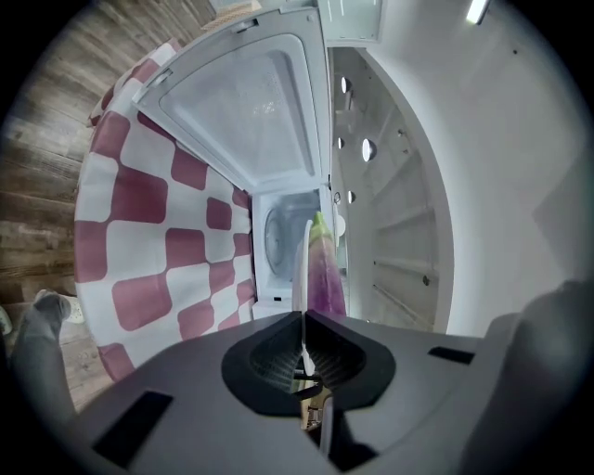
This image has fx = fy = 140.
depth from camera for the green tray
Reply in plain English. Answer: I don't see a green tray.
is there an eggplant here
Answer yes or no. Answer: Yes
